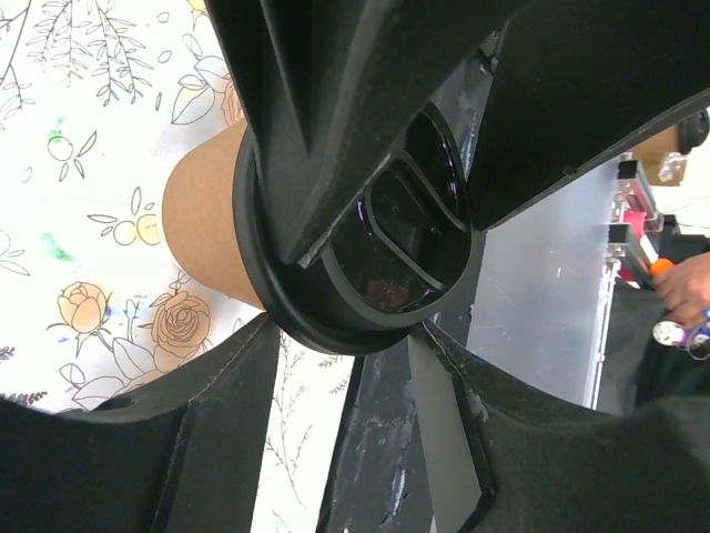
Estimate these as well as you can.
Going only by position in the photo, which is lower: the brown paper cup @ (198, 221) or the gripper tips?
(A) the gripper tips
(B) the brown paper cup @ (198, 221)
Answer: A
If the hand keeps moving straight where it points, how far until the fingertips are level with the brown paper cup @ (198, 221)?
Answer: 2.8 cm
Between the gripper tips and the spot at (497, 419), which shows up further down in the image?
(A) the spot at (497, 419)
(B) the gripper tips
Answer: A
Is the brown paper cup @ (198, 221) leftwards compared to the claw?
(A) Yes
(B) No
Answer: A
